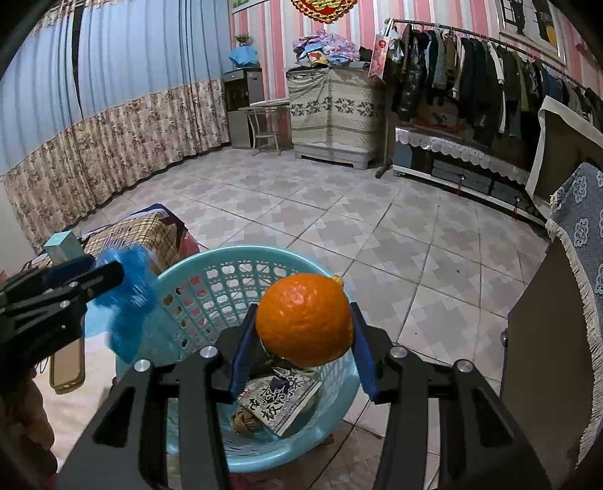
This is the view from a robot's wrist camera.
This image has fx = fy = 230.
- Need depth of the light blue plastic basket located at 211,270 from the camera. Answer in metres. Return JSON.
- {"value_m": 0.28}
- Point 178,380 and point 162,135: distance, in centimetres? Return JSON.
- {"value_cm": 284}
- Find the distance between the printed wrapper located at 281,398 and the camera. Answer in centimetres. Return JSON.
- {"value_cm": 28}
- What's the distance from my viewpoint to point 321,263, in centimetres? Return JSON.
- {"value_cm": 99}
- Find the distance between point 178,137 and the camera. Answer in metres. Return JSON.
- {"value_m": 2.22}
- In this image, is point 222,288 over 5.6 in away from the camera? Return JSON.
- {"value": true}
